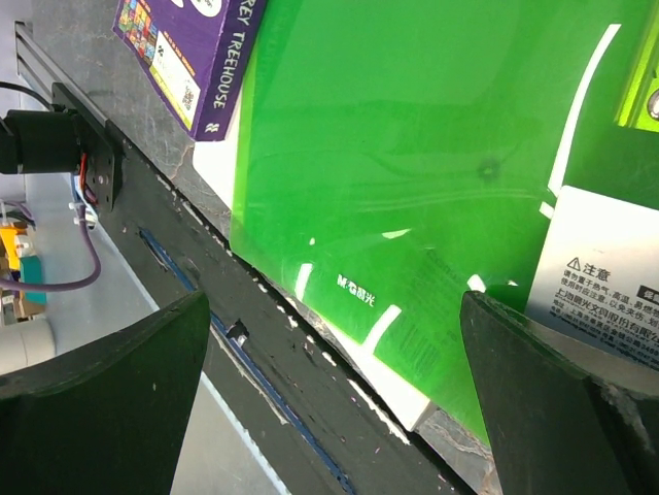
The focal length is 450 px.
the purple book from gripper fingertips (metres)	0.191
